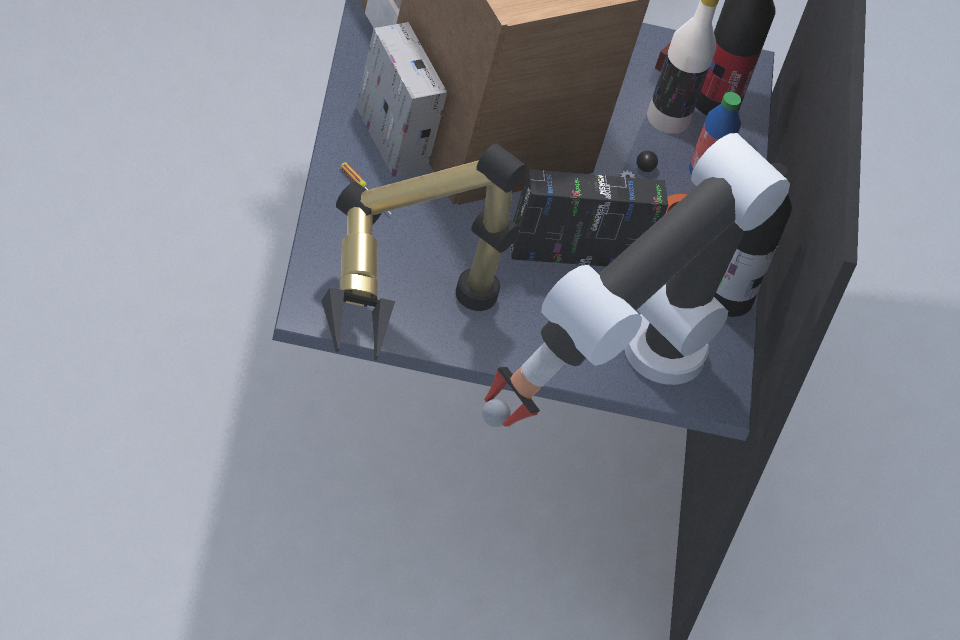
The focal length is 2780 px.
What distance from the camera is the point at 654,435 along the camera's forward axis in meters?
5.20

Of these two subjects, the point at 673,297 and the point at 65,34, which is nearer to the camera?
the point at 673,297

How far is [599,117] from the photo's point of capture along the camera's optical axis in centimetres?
458.0

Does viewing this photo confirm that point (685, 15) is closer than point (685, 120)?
No

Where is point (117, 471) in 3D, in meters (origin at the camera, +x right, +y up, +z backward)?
(-0.641, -0.268, -4.911)

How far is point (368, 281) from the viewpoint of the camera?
4256mm

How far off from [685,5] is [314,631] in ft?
6.08

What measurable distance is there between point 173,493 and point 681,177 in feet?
3.46

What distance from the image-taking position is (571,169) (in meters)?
4.66

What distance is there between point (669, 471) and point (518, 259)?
0.77 meters

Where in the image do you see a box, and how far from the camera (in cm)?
(584, 216), 447.1 cm

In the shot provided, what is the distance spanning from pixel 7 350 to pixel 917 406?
5.707 ft

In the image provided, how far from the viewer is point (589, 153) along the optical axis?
4.65m

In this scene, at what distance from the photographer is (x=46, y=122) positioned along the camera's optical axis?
540.6cm

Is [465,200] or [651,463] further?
[651,463]

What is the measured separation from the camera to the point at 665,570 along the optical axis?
16.412ft

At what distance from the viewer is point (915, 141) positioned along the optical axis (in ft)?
19.16

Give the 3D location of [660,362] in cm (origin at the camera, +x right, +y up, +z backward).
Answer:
(28.7, -6.8, -441.6)
